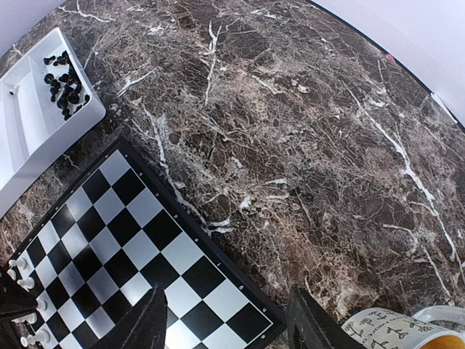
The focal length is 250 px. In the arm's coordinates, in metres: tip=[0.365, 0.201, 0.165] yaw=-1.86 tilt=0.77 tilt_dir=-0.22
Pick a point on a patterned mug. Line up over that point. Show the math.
Patterned mug: at (376, 327)
Going straight down, the gripper lands at: (236, 276)
Gap right in the image ≈ 0.119 m
Gap up in the image ≈ -0.052 m
Image right, in the arm's axes = (cos(yaw), sin(yaw)) = (cos(-1.86), sin(-1.86)) = (-0.285, -0.958)
Image up, in the arm's axes = (-sin(yaw), cos(yaw)) = (0.958, -0.285)
Move = gap right × image right + gap up × image up = 0.119 × (-0.285, -0.958) + (-0.052) × (0.958, -0.285) = (-0.084, -0.099) m
New position = tip + move = (0.365, 0.201) + (-0.084, -0.099) = (0.281, 0.102) m
Distance to move = √((-0.084)² + (-0.099)²) = 0.130 m
Lined up to begin with (within 0.02 m)? 0.130 ≥ 0.02, so no
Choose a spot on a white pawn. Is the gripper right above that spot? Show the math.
White pawn: at (42, 336)
Going straight down, the gripper lands at: (236, 276)
Gap right in the image ≈ -0.237 m
Gap up in the image ≈ -0.102 m
Image right, in the arm's axes = (cos(yaw), sin(yaw)) = (cos(-1.86), sin(-1.86)) = (-0.285, -0.958)
Image up, in the arm's axes = (-sin(yaw), cos(yaw)) = (0.958, -0.285)
Move = gap right × image right + gap up × image up = -0.237 × (-0.285, -0.958) + (-0.102) × (0.958, -0.285) = (-0.030, 0.256) m
New position = tip + move = (0.365, 0.201) + (-0.030, 0.256) = (0.335, 0.457) m
Distance to move = √((-0.030)² + 0.256²) = 0.258 m
Lined up (within 0.02 m)? 0.258 ≥ 0.02, so no
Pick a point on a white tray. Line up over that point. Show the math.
White tray: at (36, 134)
Going straight down, the gripper lands at: (236, 276)
Gap right in the image ≈ -0.315 m
Gap up in the image ≈ 0.183 m
Image right, in the arm's axes = (cos(yaw), sin(yaw)) = (cos(-1.86), sin(-1.86)) = (-0.285, -0.958)
Image up, in the arm's axes = (-sin(yaw), cos(yaw)) = (0.958, -0.285)
Move = gap right × image right + gap up × image up = -0.315 × (-0.285, -0.958) + 0.183 × (0.958, -0.285) = (0.265, 0.250) m
New position = tip + move = (0.365, 0.201) + (0.265, 0.250) = (0.630, 0.451) m
Distance to move = √(0.265² + 0.250²) = 0.364 m
Lined up to begin with (within 0.02 m)? 0.364 ≥ 0.02, so no
